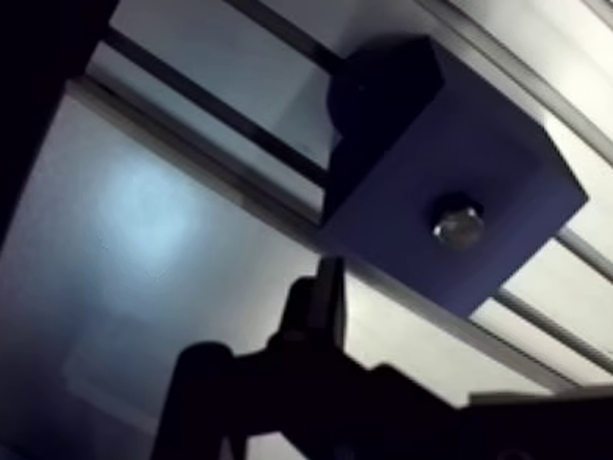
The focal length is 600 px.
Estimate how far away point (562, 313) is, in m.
0.34
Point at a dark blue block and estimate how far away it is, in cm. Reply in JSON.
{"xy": [444, 149], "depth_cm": 21.3}
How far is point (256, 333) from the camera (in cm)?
32.9
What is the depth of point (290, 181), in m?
0.30
